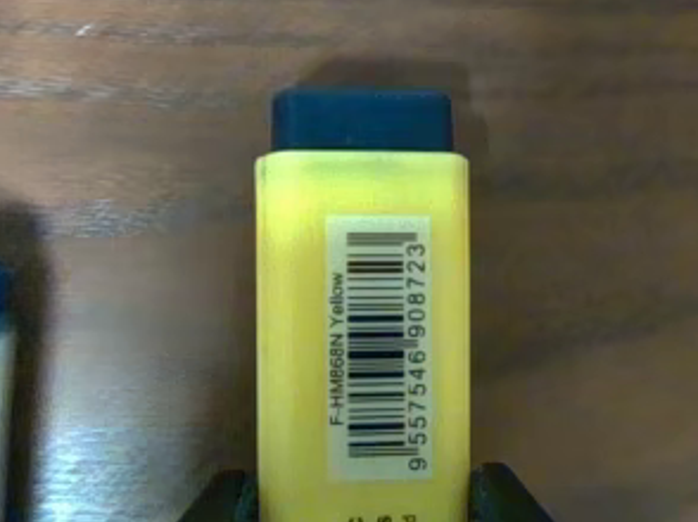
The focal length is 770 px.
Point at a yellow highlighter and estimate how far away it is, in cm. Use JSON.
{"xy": [362, 179], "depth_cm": 8.6}
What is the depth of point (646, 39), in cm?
10.8
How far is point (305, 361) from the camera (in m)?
0.085
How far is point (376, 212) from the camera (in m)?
0.086
